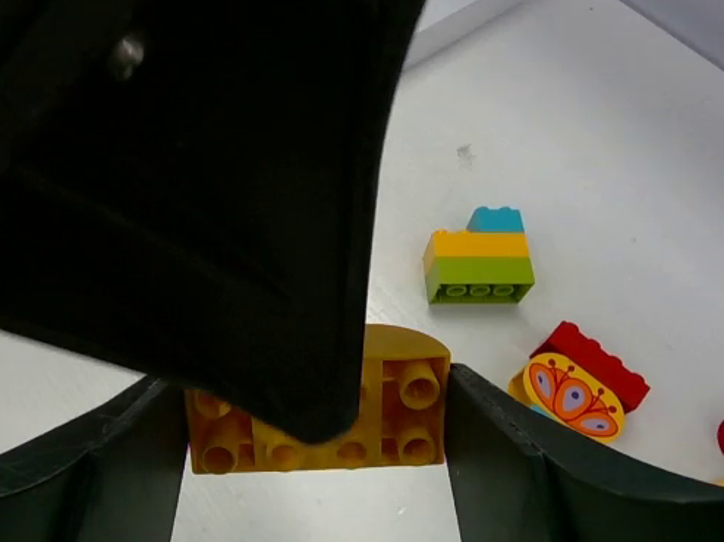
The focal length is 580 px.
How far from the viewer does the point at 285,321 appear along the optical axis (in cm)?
9.3

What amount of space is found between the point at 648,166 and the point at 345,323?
1.498 feet

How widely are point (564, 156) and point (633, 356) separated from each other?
169 mm

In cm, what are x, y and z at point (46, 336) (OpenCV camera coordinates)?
(-4.4, 0.9, 7.7)

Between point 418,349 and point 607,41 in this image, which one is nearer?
point 418,349

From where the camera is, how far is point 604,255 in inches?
17.02

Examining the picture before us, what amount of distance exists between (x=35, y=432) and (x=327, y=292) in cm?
31.5

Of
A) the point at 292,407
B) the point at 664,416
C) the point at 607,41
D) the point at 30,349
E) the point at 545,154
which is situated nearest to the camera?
the point at 292,407

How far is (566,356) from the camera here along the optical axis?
355 millimetres

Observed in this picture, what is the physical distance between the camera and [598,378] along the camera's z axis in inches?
13.79

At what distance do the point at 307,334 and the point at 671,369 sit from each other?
371 mm

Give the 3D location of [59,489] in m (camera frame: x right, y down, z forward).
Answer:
(-0.039, 0.028, 0.070)

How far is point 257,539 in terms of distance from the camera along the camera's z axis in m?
0.31

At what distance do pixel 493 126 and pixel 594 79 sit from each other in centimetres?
11.4

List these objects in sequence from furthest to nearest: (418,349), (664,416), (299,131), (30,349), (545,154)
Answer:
1. (545,154)
2. (664,416)
3. (30,349)
4. (418,349)
5. (299,131)

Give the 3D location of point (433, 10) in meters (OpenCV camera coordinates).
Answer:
(0.064, -0.237, 0.540)

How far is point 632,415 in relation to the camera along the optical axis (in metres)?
0.38

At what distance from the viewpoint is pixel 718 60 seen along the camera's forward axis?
58.1 centimetres

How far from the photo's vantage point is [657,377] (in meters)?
0.39

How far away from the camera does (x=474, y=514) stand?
0.12 m

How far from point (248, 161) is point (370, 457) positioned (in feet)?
0.29

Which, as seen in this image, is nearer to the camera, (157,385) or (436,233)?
(157,385)

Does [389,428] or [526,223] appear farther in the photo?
[526,223]
